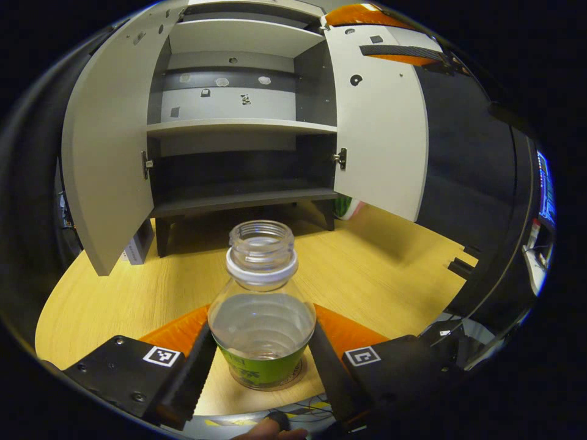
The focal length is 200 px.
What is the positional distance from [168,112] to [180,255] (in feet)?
1.669

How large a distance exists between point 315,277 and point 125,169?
399 millimetres

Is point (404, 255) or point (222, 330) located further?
point (404, 255)

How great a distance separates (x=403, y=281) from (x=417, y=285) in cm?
4.1

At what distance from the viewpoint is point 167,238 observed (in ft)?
1.291

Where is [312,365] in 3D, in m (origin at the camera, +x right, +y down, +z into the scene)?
(0.037, 0.223, 0.196)

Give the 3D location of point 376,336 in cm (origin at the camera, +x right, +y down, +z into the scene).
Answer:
(5.4, 7.8, 9.0)

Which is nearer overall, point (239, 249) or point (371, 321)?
point (239, 249)

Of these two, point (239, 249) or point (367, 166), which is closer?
point (239, 249)

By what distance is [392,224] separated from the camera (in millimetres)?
654

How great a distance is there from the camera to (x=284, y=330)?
9.7 cm

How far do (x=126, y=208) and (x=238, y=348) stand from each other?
0.251 m

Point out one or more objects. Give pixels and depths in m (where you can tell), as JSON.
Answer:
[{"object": "person", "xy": [269, 432]}, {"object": "light wooden tabletop", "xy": [129, 300], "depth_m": 0.240}, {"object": "round brown coaster", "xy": [298, 375]}]

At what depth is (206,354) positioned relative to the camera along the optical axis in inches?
3.16

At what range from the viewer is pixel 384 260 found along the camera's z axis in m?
0.445

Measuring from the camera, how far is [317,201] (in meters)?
0.543

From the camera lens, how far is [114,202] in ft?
0.528

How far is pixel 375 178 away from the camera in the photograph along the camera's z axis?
1.274 ft
